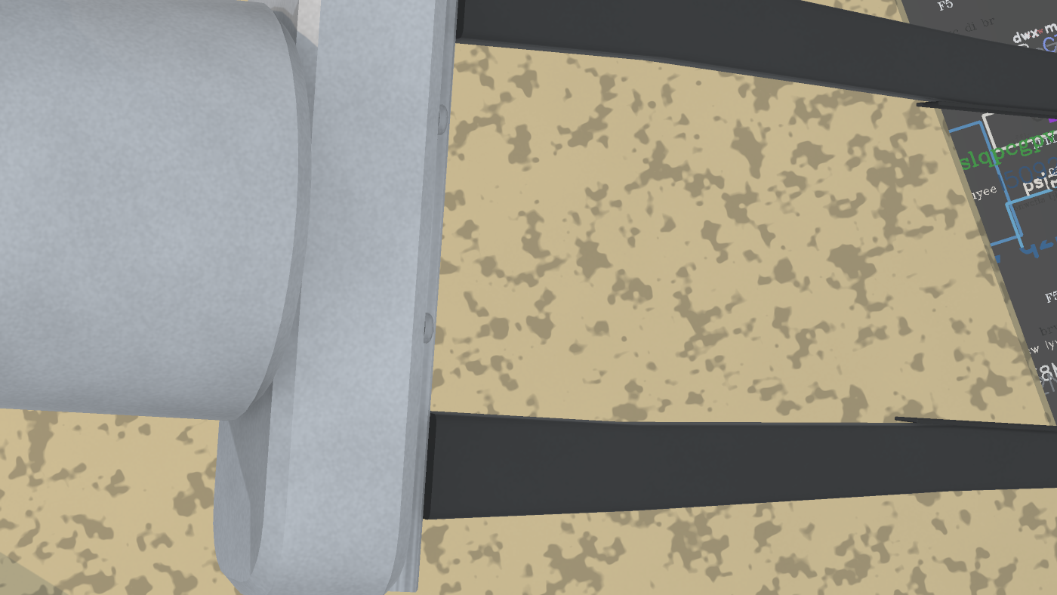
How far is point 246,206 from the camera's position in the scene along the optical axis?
0.537 m

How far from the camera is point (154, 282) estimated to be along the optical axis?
535 mm

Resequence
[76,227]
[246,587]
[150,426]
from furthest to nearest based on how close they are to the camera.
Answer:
[150,426] > [246,587] > [76,227]

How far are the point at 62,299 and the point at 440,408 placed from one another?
0.321 metres

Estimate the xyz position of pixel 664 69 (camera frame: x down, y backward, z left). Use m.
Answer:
(-0.057, -0.867, -0.034)

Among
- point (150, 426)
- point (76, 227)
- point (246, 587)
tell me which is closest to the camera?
point (76, 227)

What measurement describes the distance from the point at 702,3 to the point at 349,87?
6.9 cm

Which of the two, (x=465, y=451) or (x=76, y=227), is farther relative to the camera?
(x=465, y=451)

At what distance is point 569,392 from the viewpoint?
849 millimetres

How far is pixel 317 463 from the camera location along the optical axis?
557 mm

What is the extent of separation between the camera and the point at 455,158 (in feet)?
2.828

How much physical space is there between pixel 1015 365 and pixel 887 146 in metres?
0.063

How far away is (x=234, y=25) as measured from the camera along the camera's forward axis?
552mm

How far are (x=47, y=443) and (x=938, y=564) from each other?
0.714 feet

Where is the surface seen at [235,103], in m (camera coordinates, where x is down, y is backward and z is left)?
(-0.030, -0.540, 0.045)

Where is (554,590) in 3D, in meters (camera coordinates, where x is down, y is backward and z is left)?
(0.071, -0.838, -0.006)

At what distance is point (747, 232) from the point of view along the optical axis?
0.858 meters

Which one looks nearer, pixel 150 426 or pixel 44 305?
pixel 44 305

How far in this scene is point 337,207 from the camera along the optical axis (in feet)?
1.828

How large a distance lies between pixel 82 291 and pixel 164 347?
0.017 m

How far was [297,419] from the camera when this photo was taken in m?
0.556

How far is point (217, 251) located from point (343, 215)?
29 mm
